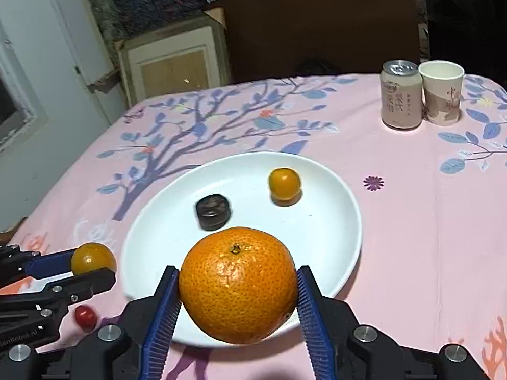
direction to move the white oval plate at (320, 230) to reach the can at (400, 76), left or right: right
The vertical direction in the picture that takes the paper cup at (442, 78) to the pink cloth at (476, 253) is down.
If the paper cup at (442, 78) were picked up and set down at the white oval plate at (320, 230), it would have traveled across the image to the left.
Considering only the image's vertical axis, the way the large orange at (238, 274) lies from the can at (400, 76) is down.
